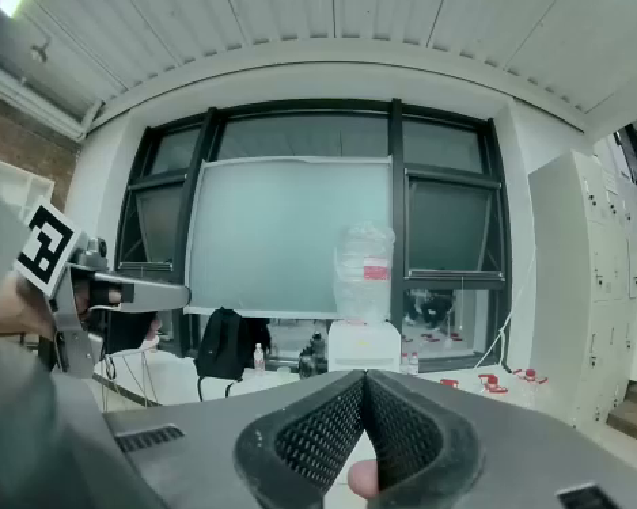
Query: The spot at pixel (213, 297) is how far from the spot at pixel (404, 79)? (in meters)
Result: roughly 2.356 m
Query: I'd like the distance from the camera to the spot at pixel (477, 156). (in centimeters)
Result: roughly 148.0 cm
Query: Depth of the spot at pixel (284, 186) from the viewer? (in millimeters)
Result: roughly 1648 mm
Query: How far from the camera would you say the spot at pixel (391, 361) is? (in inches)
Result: roughly 29.9 in
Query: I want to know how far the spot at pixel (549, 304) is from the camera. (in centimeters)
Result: roughly 75.6 cm
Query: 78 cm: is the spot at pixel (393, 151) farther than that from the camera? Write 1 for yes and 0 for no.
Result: 1
